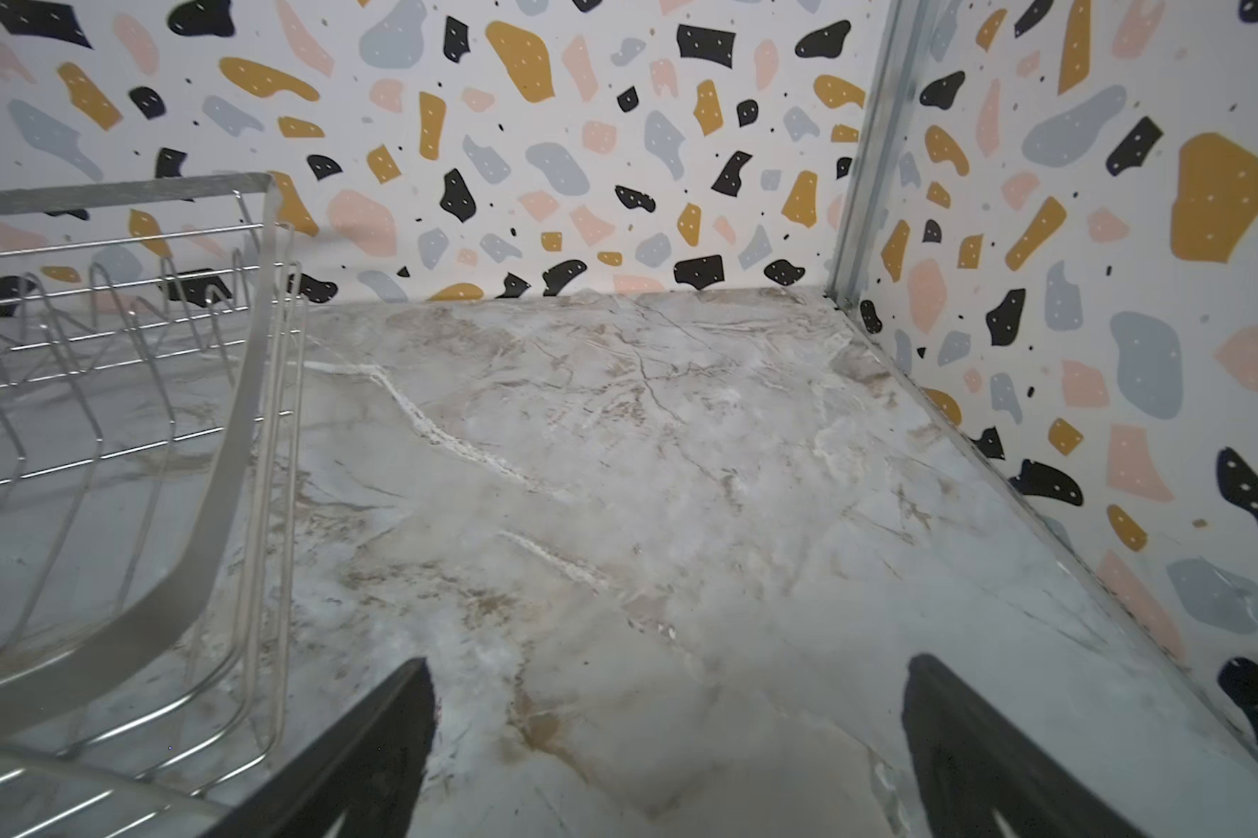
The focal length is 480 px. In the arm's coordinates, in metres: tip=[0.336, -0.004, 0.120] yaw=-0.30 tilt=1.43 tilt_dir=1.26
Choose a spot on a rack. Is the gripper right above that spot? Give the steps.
Rack: at (149, 464)
Where the gripper would land: below the image
Offset right in the image ≈ -0.305 m
Offset up in the image ≈ 0.171 m
Image right, in the arm's axes = (cos(yaw), sin(yaw)) = (cos(-0.30), sin(-0.30)) = (0.955, -0.296)
Image up, in the arm's axes = (-sin(yaw), cos(yaw)) = (0.296, 0.955)
Move = offset right × image right + offset up × image up = -0.305 × (0.955, -0.296) + 0.171 × (0.296, 0.955) = (-0.241, 0.254) m
New position = tip + move = (0.336, -0.004) + (-0.241, 0.254) = (0.095, 0.250) m
Length of the move = √((-0.241)² + 0.254²) = 0.350 m
Lined up (within 0.02 m)? 0.350 ≥ 0.02, so no
